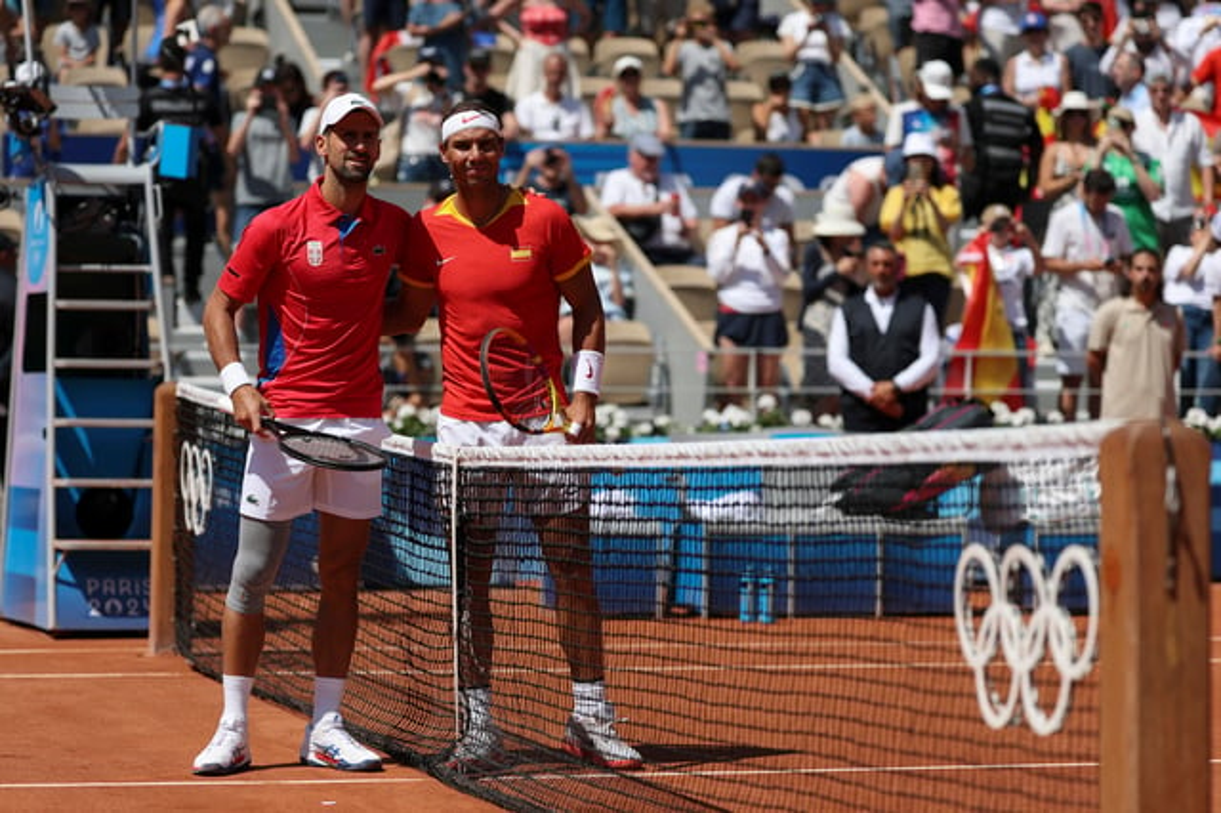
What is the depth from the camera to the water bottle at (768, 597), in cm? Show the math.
Edges: (768, 570), (767, 624)
Real size across the view: about 29.5 cm
Size in pixels = sqrt((768 - 767)^2 + (624 - 570)^2) = 54 px
Focal length: about 2270 px
Depth = focal length * real size / size in pixels = 2270 * 29.5 / 54 = 1240.1 cm
